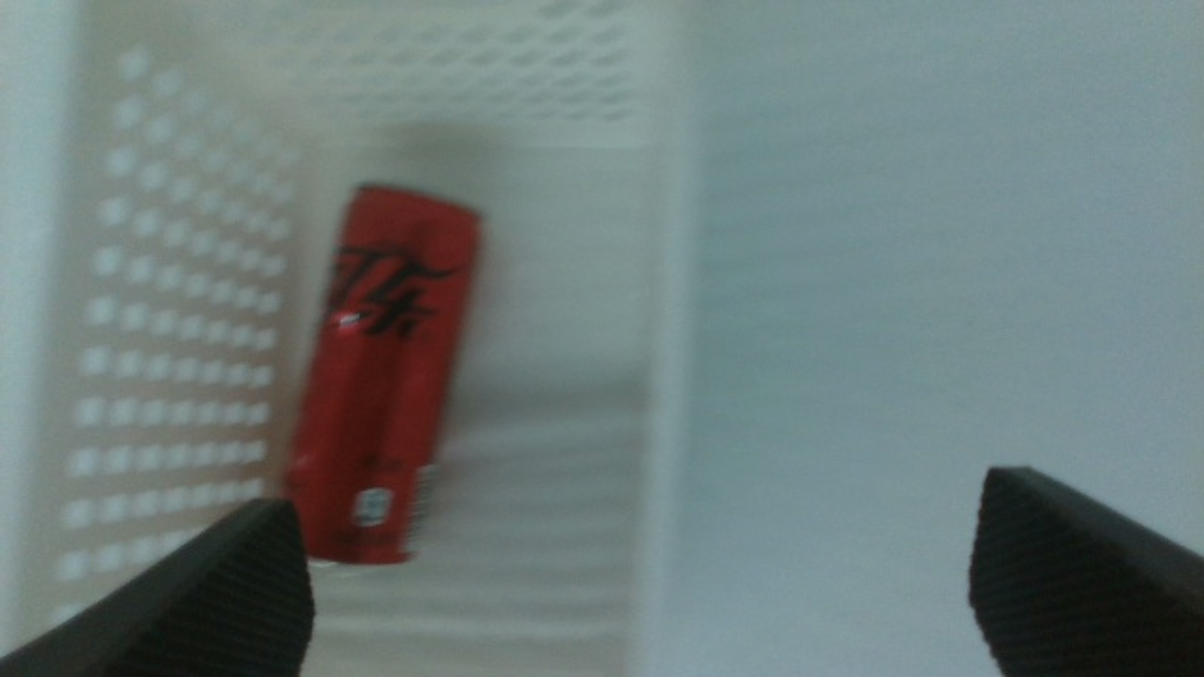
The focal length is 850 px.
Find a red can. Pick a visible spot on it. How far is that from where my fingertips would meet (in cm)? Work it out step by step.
Where the fingertips would meet: at (636, 547), depth ≈ 11.9 cm
Red can: at (362, 469), depth ≈ 30.1 cm
Ahead = object depth - fingertip depth = 30.1 - 11.9 = 18.2 cm
Right of the fingertips ≈ -9.1 cm
Down from the fingertips ≈ 1.6 cm
Total distance = √(ahead² + right² + down²) = √(18.2² + (-9.1)² + 1.6²) = 20.4 cm
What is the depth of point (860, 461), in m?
0.36
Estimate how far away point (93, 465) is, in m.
0.27
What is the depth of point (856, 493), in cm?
36.2
